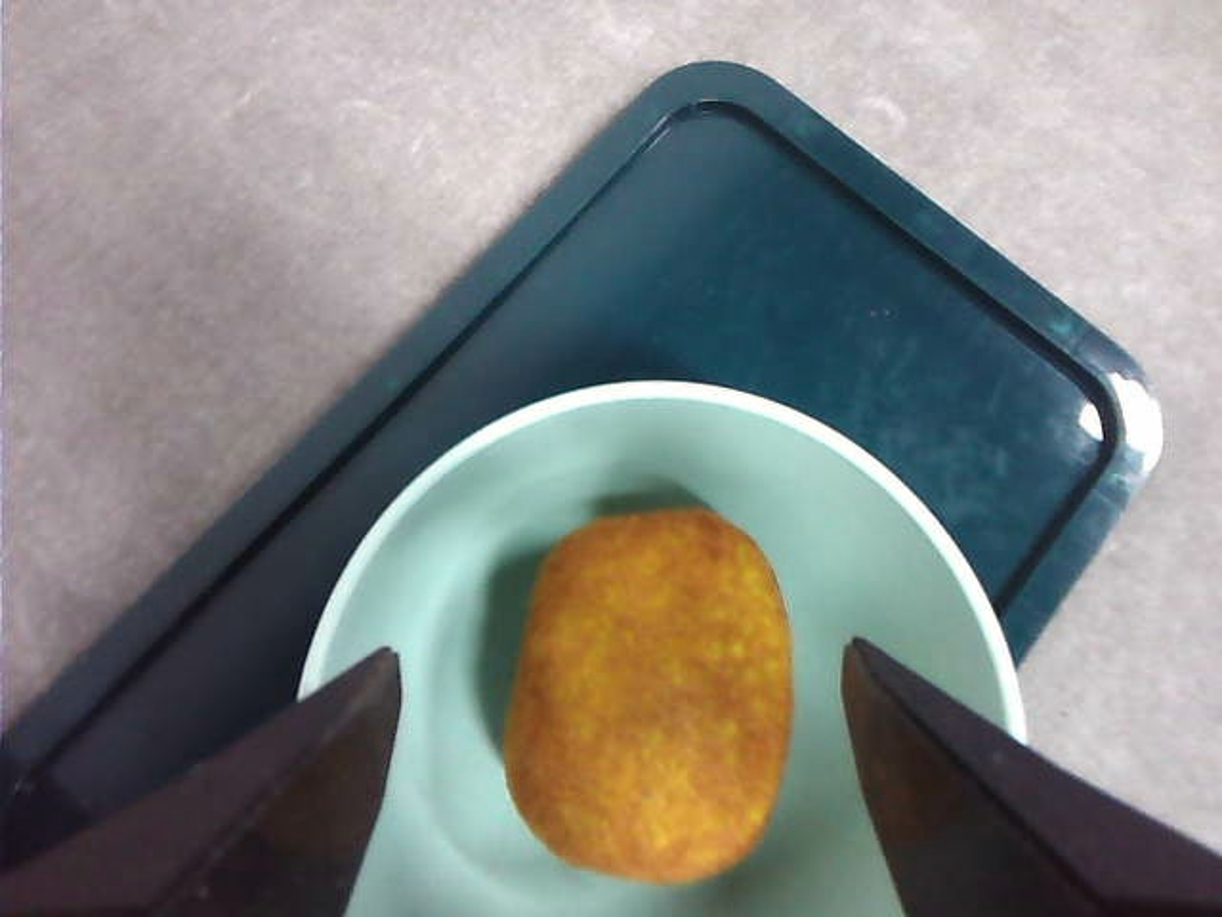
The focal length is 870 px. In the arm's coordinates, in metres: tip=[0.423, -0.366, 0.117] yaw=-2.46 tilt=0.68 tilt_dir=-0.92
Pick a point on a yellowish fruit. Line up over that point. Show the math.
Yellowish fruit: at (650, 694)
Spot straight below the gripper: (626, 684)
Gap right in the picture ~ 0.004 m
Gap up in the picture ~ -0.002 m
Picture right, in the arm's axes = (cos(yaw), sin(yaw)) = (cos(-2.46), sin(-2.46)) = (-0.777, -0.630)
Picture up, in the arm's axes = (-sin(yaw), cos(yaw)) = (0.630, -0.777)
Move = gap right * picture right + gap up * picture up = 0.004 * (-0.777, -0.630) + (-0.002) * (0.630, -0.777) = (-0.004, -0.001) m
Target = tip + move = (0.423, -0.366) + (-0.004, -0.001) = (0.419, -0.367) m
Distance to move = sqrt((-0.004)**2 + (-0.001)**2) = 0.004 m
Lined up before moving (within 0.02 m)? 0.004 < 0.02, so yes
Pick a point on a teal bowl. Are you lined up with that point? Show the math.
Teal bowl: at (384, 575)
Spot straight below the gripper: (626, 684)
Gap right in the picture ~ -0.043 m
Gap up in the picture ~ 0.018 m
Picture right, in the arm's axes = (cos(yaw), sin(yaw)) = (cos(-2.46), sin(-2.46)) = (-0.777, -0.630)
Picture up, in the arm's axes = (-sin(yaw), cos(yaw)) = (0.630, -0.777)
Move = gap right * picture right + gap up * picture up = -0.043 * (-0.777, -0.630) + 0.018 * (0.630, -0.777) = (0.045, 0.013) m
Target = tip + move = (0.423, -0.366) + (0.045, 0.013) = (0.468, -0.353) m
Distance to move = sqrt(0.045**2 + 0.013**2) = 0.047 m
Lined up (within 0.02 m)? 0.047 >= 0.02, so no
